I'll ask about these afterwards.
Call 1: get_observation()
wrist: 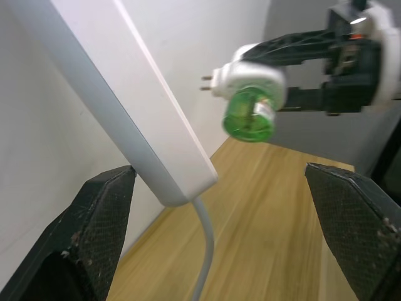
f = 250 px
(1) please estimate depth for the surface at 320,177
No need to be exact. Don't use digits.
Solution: nine centimetres
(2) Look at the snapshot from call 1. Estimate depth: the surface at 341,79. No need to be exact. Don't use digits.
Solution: seventeen centimetres
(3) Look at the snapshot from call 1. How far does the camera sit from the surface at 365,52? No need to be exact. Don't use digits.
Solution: sixteen centimetres
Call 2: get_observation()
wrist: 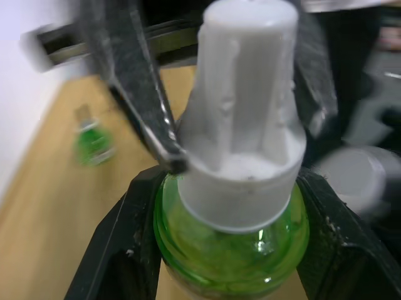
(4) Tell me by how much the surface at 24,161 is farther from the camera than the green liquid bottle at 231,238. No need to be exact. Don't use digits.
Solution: twenty-eight centimetres
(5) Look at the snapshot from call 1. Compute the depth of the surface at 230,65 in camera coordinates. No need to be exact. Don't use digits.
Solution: eighteen centimetres
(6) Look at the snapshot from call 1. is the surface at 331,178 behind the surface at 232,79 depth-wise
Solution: no
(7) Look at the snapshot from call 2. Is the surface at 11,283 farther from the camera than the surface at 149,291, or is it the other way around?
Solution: the surface at 11,283
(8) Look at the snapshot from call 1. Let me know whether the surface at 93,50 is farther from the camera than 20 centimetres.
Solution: no
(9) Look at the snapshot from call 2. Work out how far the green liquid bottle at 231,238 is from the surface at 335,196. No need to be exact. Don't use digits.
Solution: three centimetres
